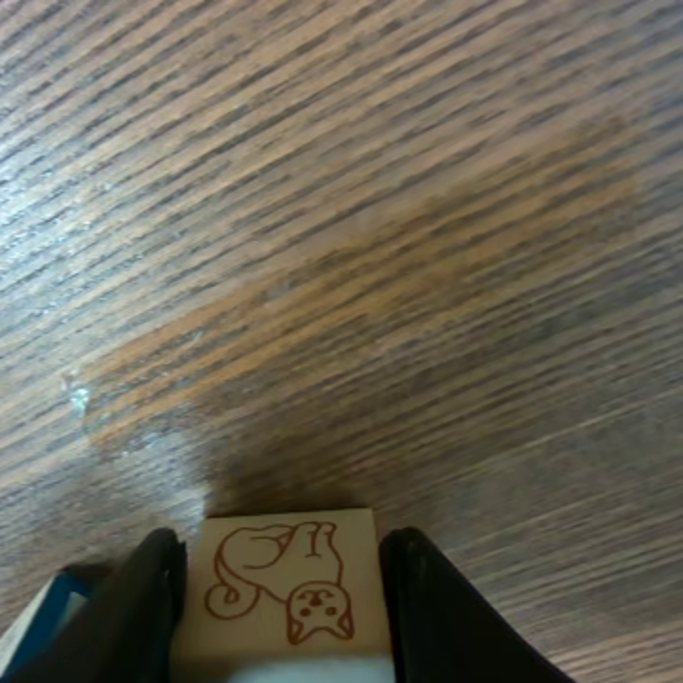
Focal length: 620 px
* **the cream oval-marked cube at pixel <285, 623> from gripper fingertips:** 0.6 in
